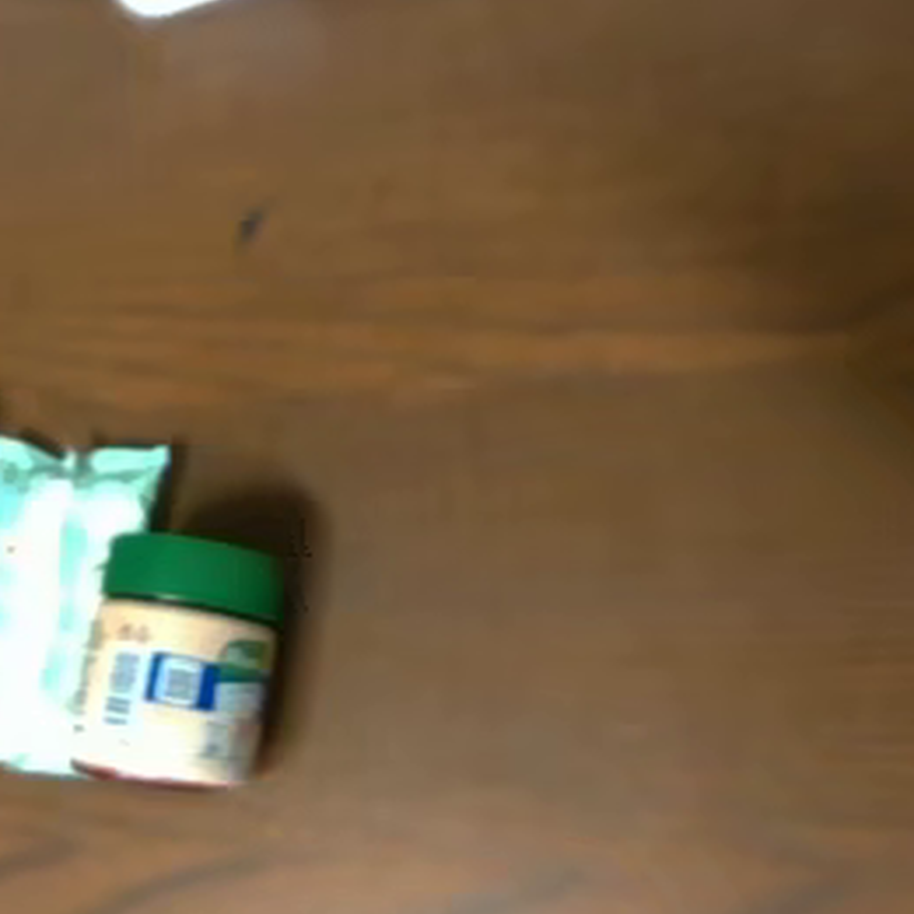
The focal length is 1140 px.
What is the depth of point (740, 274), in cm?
43.4
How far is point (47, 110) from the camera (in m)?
0.549
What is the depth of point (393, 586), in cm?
43.7
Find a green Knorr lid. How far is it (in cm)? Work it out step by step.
Position in the image: (166, 565)
Endpoints: (111, 560), (280, 588)
Apparent size = √((280 - 111)² + (588 - 560)²) = 171 px
True size ≈ 6.0 cm
Depth = focal length × true size / apparent size = 1140 × 6.0 / 171 = 40.0 cm
